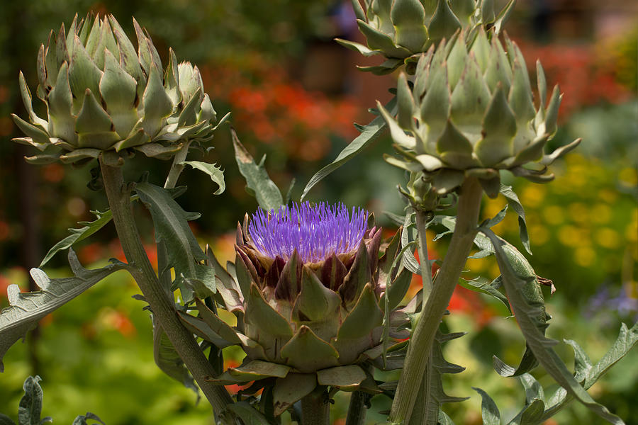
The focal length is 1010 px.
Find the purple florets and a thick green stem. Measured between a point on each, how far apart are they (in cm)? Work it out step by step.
Purple florets: at (308, 231), depth ≈ 56.8 cm
Thick green stem: at (155, 288), depth ≈ 51.9 cm
Difference across the image ≈ 8.3 cm
Depth difference = 56.8 − 51.9 = 4.9 cm
Straight-line distance = √(difference across the image² + depth difference²) = √(8.3² + 4.9²) = 9.6 cm
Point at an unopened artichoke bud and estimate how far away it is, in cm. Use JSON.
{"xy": [112, 97], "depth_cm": 50.2}
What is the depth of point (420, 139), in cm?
45.5
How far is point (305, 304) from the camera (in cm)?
53.0
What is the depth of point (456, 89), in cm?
44.4
